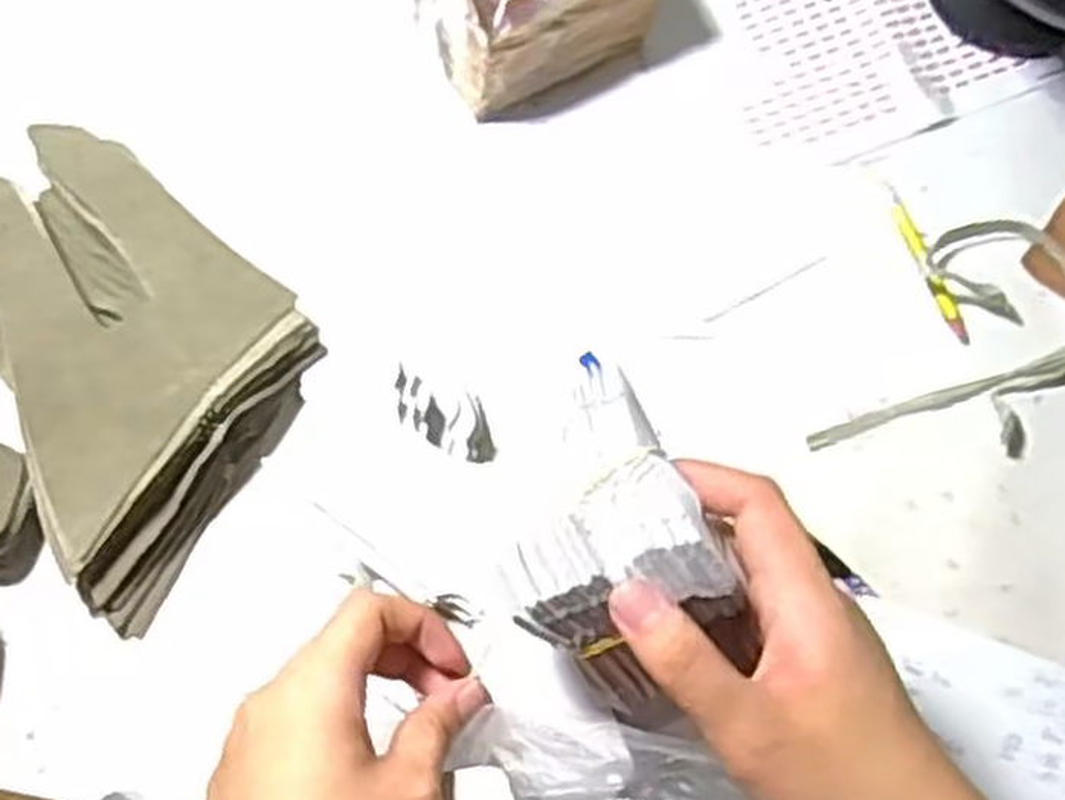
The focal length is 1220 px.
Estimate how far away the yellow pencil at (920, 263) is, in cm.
59.9
